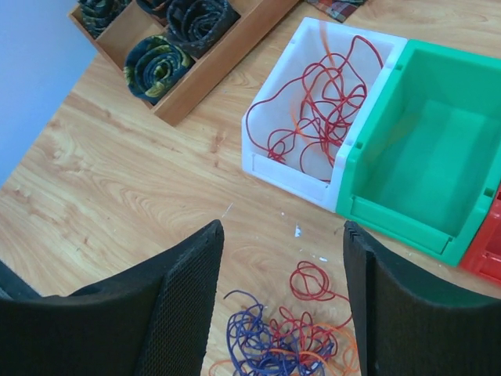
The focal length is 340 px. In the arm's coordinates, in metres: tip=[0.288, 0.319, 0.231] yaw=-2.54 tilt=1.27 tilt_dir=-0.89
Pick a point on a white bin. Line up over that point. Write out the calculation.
White bin: pixel (304, 52)
Spot straight below the gripper: (348, 284)
Error right in the image ≈ -0.025 m
Error up in the image ≈ 0.241 m
Image right, in the arm's axes = (cos(yaw), sin(yaw)) = (cos(-2.54), sin(-2.54)) = (-0.824, -0.566)
Image up, in the arm's axes = (-sin(yaw), cos(yaw)) = (0.566, -0.824)
Move = error right * image right + error up * image up = -0.025 * (-0.824, -0.566) + 0.241 * (0.566, -0.824) = (0.157, -0.184) m
Target = tip + move = (0.288, 0.319) + (0.157, -0.184) = (0.445, 0.135) m
Length of the move = sqrt(0.157^2 + (-0.184)^2) = 0.242 m
Lined up before moving (within 0.02 m)? 0.242 >= 0.02, so no
